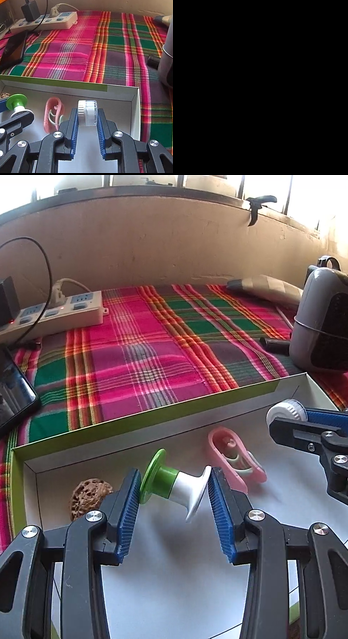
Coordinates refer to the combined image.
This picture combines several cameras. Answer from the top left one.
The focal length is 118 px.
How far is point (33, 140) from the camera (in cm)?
13.6
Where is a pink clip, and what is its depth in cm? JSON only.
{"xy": [54, 114], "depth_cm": 14.2}
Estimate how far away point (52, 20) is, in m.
0.293
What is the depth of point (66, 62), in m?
0.216
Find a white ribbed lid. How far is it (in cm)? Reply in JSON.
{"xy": [88, 112], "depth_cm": 10.7}
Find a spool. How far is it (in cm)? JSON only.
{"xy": [17, 103], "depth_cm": 13.7}
